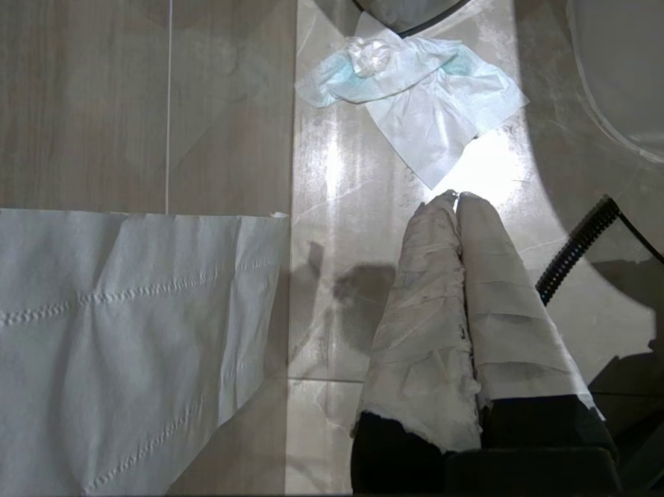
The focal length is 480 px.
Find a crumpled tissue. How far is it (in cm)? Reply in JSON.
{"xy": [413, 91], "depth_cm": 59.6}
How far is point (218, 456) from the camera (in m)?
0.42
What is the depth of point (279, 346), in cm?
57.6
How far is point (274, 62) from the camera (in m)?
0.53
